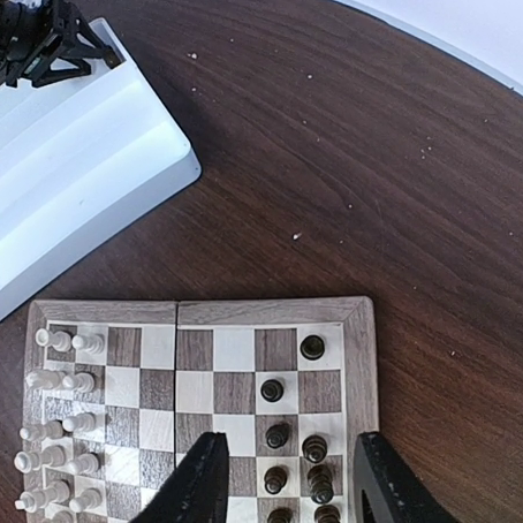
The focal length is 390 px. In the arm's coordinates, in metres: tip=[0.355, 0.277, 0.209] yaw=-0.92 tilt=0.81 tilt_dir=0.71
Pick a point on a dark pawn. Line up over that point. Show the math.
Dark pawn: pixel (313, 447)
Spot straight below the gripper: (305, 418)
Offset right in the image ~ 0.005 m
Offset up in the image ~ -0.020 m
Image right, in the arm's axes = (cos(yaw), sin(yaw)) = (cos(-0.92), sin(-0.92)) = (0.606, -0.796)
Image up, in the arm's axes = (-sin(yaw), cos(yaw)) = (0.796, 0.606)
Move = offset right * image right + offset up * image up = 0.005 * (0.606, -0.796) + (-0.020) * (0.796, 0.606) = (-0.013, -0.016) m
New position = tip + move = (0.355, 0.277) + (-0.013, -0.016) = (0.342, 0.261) m
Length of the move = sqrt((-0.013)**2 + (-0.016)**2) = 0.021 m
Already lined up (within 0.02 m)? 0.021 >= 0.02, so no
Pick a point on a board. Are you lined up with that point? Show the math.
Board: pixel (180, 372)
Spot straight below the gripper: (305, 418)
Offset right in the image ~ -0.090 m
Offset up in the image ~ 0.032 m
Image right, in the arm's axes = (cos(yaw), sin(yaw)) = (cos(-0.92), sin(-0.92)) = (0.606, -0.796)
Image up, in the arm's axes = (-sin(yaw), cos(yaw)) = (0.796, 0.606)
Move = offset right * image right + offset up * image up = -0.090 * (0.606, -0.796) + 0.032 * (0.796, 0.606) = (-0.029, 0.091) m
New position = tip + move = (0.355, 0.277) + (-0.029, 0.091) = (0.326, 0.368) m
Length of the move = sqrt((-0.029)**2 + 0.091**2) = 0.096 m
Lined up (within 0.02 m)? 0.096 >= 0.02, so no
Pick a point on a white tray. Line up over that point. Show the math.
White tray: pixel (54, 166)
Spot straight below the gripper: (305, 418)
Offset right in the image ~ -0.260 m
Offset up in the image ~ 0.235 m
Image right, in the arm's axes = (cos(yaw), sin(yaw)) = (cos(-0.92), sin(-0.92)) = (0.606, -0.796)
Image up, in the arm's axes = (-sin(yaw), cos(yaw)) = (0.796, 0.606)
Move = offset right * image right + offset up * image up = -0.260 * (0.606, -0.796) + 0.235 * (0.796, 0.606) = (0.029, 0.349) m
New position = tip + move = (0.355, 0.277) + (0.029, 0.349) = (0.384, 0.626) m
Length of the move = sqrt(0.029**2 + 0.349**2) = 0.350 m
Already lined up (within 0.02 m)? 0.350 >= 0.02, so no
